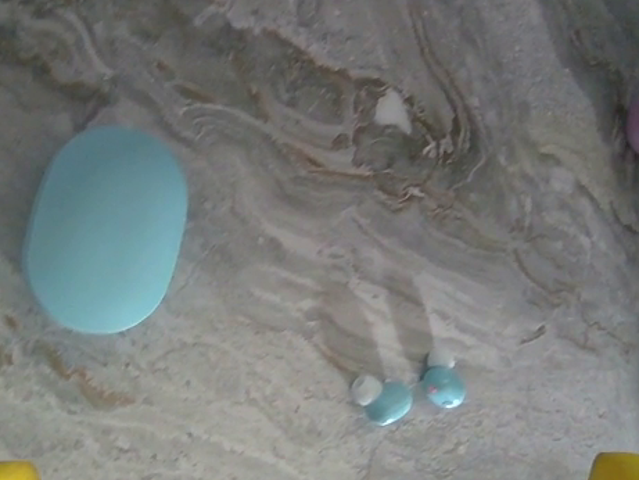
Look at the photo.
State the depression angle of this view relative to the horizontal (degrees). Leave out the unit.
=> 55
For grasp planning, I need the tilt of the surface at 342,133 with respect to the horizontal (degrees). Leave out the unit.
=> 0
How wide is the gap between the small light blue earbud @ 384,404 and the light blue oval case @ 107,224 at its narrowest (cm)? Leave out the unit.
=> 9.7
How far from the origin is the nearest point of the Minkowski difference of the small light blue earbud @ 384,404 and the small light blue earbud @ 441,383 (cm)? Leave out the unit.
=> 1.7
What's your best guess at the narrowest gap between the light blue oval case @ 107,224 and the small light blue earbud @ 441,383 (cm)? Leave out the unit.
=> 13.4
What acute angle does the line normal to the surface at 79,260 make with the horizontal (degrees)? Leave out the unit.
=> 86
